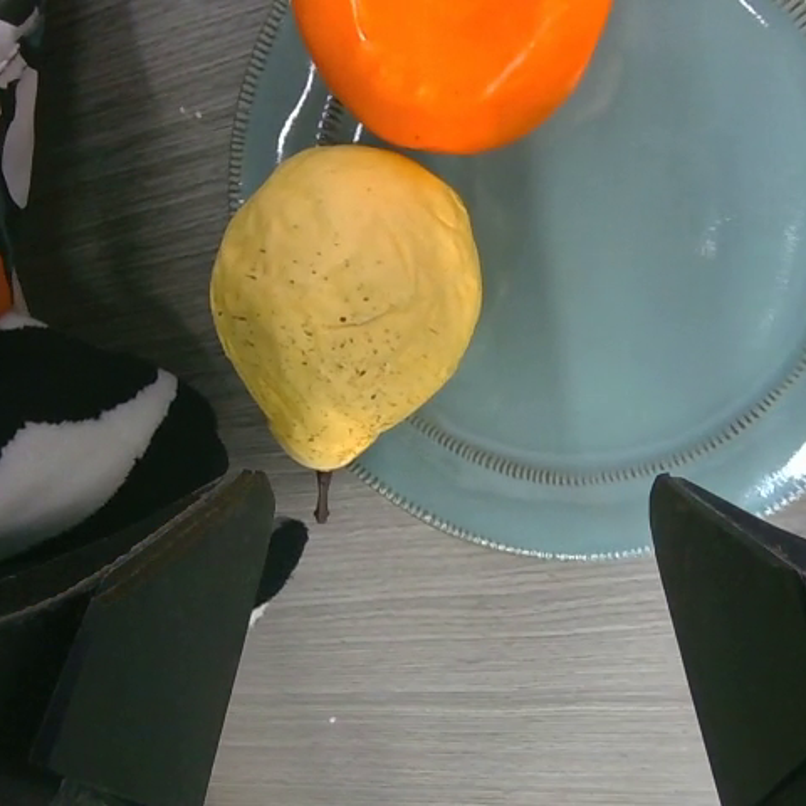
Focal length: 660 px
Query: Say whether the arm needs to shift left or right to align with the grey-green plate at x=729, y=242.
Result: right
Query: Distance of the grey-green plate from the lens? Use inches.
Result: 7.7
